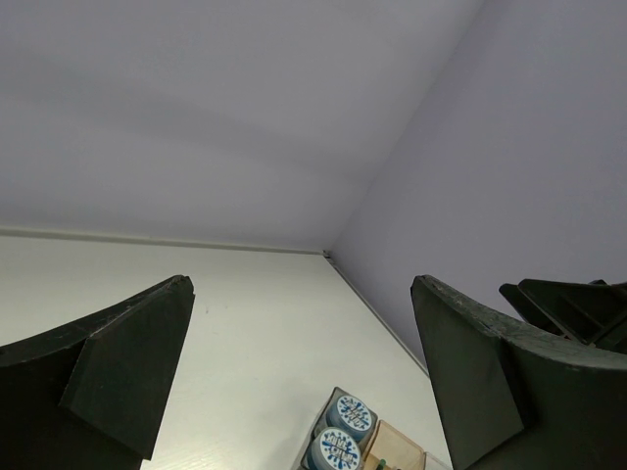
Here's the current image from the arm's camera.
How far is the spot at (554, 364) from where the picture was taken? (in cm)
That's 6.1 cm.
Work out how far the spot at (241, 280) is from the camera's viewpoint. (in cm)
Roughly 81.5 cm.
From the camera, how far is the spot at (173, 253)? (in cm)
About 76.9 cm from the camera.
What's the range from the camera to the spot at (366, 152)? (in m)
Around 1.044 m.
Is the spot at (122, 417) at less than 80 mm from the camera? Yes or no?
no
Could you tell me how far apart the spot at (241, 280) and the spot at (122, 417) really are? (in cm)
Estimated: 72.7 cm.
